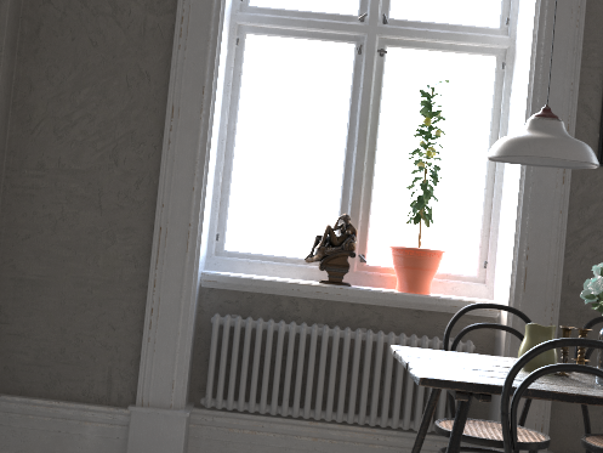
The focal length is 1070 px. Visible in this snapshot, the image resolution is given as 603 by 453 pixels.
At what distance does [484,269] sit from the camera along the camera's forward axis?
16.8ft

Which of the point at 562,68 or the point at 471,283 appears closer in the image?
the point at 562,68

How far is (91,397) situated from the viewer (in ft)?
15.4

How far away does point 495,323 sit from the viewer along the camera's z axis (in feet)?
14.8

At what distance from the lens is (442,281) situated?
200 inches

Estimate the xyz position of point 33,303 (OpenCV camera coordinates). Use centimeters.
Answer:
(-118, 34, 469)

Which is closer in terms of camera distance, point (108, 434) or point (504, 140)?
point (504, 140)

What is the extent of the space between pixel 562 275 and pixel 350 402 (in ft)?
3.52

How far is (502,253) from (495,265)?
154 millimetres

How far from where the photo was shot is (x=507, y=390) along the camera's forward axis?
125 inches

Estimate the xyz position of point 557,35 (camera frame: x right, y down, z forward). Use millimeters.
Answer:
(1103, -825, 4689)

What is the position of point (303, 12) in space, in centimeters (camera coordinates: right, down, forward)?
(1, -102, 510)

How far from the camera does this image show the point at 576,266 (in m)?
4.72

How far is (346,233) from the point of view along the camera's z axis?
494cm

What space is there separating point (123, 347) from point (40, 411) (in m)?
0.45

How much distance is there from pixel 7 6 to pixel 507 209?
2.38 meters

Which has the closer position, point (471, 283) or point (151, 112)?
point (151, 112)

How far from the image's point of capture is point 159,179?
15.3ft

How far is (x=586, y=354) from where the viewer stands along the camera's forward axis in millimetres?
4467

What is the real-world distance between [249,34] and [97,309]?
1.49m

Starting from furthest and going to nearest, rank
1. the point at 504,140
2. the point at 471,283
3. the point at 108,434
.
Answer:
the point at 471,283 → the point at 108,434 → the point at 504,140

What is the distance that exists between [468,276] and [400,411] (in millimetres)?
710

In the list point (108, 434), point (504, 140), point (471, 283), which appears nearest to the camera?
point (504, 140)
